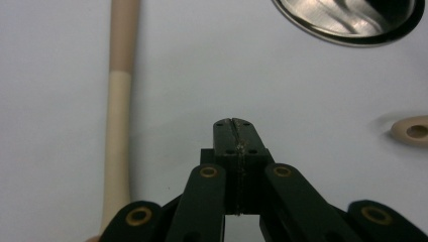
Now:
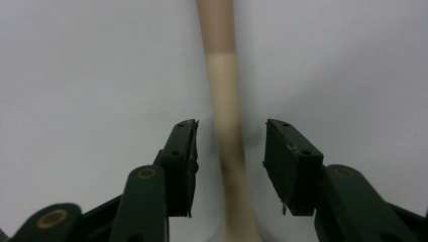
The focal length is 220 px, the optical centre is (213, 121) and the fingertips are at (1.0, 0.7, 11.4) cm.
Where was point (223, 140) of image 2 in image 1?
[111, 155]
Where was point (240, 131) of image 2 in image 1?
[131, 141]
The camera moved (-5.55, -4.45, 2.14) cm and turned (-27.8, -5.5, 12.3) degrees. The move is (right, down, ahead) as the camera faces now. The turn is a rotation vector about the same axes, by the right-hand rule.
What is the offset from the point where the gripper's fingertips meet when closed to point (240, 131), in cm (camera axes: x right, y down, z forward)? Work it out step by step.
In image 1: (131, 141)
Lens distortion: small
Without the rotation = (131, 141) rotated by (27.8, 5.5, -12.3) degrees = (145, 47)
Disparity in x = 145 − 240 = -95 px
Pixels from centre = 145 − 213 = -68 px
Depth = (focal length × move right − pixels from centre × move ahead) / disparity = (220 × (-5.55) − (-68) × 2.14) / (-95) = (-1221 − (-145.52)) / (-95) = -1075.48 / (-95) = 11.3 cm
Right of the camera = (x − centre x) × depth / focal length = (240 − 213) × 11.3 / 220 = 1.4 cm
Down from the camera = (y − centre y) × depth / focal length = (131 − 121) × 11.3 / 220 = 0.5 cm
Offset = (right, down, depth) − fingertips = (1.4, 0.5, 11.3) − (1.0, 0.7, 11.4) = (0.4, -0.2, -0.1) cm
If I closed now, would that point be between the fingertips? yes
